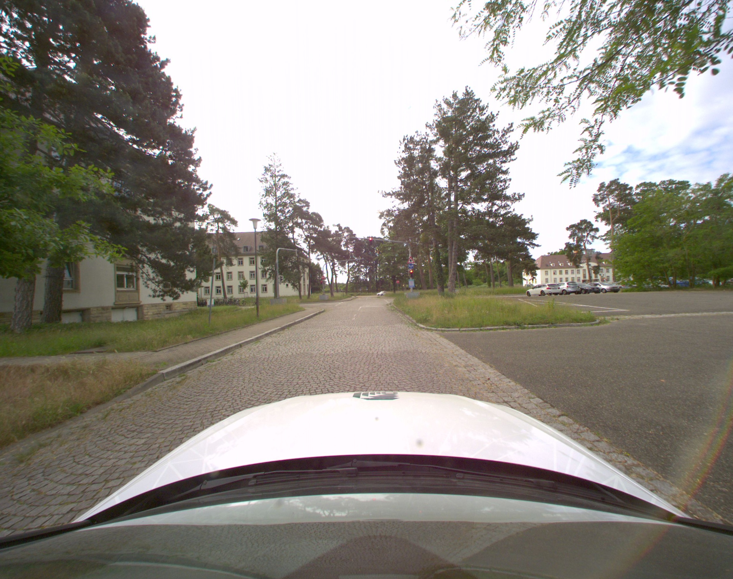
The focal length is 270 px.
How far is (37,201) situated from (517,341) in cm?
1012

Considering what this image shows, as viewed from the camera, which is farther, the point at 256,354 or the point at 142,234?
the point at 142,234

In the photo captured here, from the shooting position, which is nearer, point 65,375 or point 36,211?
point 36,211

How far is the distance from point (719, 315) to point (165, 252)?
25.6 metres

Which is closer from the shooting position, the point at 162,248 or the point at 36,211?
the point at 36,211

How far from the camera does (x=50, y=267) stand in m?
5.27

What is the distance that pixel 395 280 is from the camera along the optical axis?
60579 millimetres

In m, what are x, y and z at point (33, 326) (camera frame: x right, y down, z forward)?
(-13.89, 1.55, 11.26)

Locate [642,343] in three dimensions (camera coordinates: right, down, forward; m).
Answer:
(6.26, 1.26, 6.34)

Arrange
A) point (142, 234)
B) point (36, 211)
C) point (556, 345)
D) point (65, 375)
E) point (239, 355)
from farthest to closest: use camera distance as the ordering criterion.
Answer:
point (142, 234) > point (239, 355) > point (556, 345) > point (65, 375) > point (36, 211)

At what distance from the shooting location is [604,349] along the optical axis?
5.87 metres

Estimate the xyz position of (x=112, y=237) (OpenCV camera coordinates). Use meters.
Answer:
(-9.99, -1.91, 10.58)

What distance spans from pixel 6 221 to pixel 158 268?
1735 centimetres

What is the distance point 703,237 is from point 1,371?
39325 millimetres

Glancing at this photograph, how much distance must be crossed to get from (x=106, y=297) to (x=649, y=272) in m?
47.3

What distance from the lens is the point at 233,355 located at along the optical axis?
7.31 meters

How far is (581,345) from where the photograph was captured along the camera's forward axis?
21.0 feet

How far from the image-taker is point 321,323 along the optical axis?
45.7 ft

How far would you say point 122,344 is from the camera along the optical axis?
7.72 m

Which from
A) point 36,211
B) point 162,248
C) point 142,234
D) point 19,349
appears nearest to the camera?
point 36,211

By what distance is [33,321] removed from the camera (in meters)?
11.3

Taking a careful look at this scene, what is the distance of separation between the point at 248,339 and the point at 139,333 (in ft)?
9.88

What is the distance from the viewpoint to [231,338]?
9503 mm
